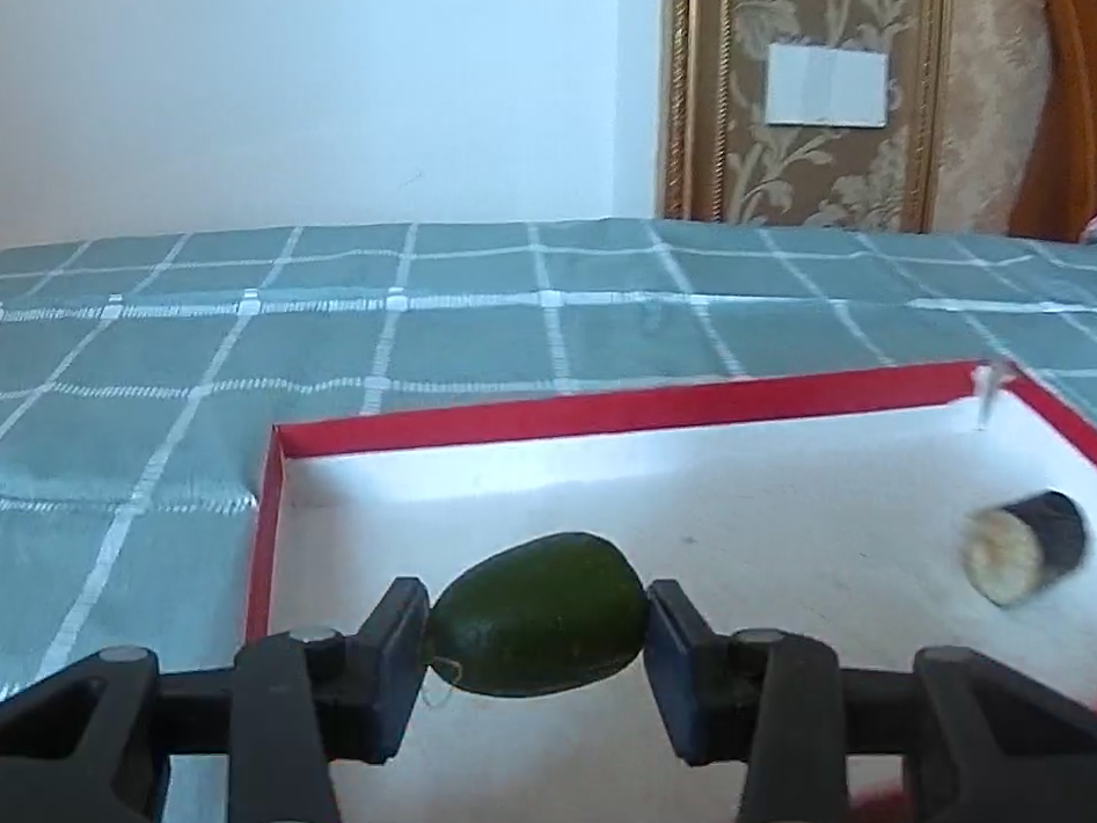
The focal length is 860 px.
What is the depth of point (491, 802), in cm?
19.6
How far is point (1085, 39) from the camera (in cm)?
95.6
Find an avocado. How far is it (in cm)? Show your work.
Location: (553, 613)
Opposite edges: (509, 549), (559, 691)
Size in pixels = sqrt((559 - 509)^2 + (691 - 549)^2) = 151 px
Actual size: about 2.5 cm
Depth = focal length * actual size / size in pixels = 860 * 2.5 / 151 = 14.2 cm
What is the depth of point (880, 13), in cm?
88.6
